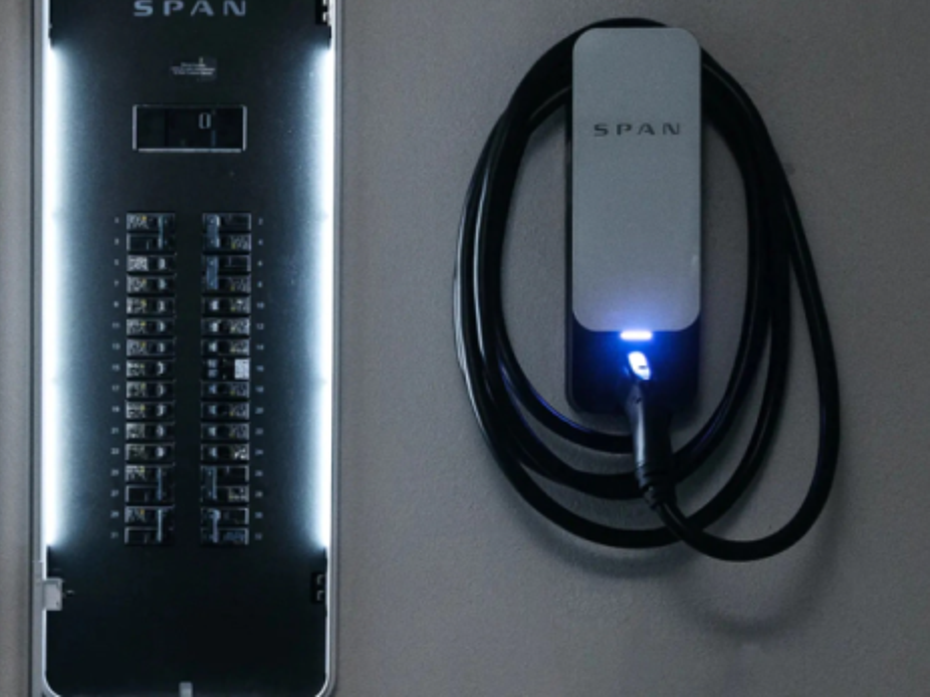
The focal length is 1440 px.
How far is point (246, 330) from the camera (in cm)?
177.7
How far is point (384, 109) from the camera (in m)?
1.798
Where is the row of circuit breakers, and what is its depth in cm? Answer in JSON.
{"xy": [161, 378], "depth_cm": 177.9}
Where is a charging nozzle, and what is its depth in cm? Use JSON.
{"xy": [649, 432], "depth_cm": 167.8}
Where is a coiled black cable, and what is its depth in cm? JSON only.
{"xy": [756, 340], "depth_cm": 174.5}
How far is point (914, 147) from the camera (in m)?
1.791
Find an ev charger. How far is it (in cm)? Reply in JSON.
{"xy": [639, 292], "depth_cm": 173.0}
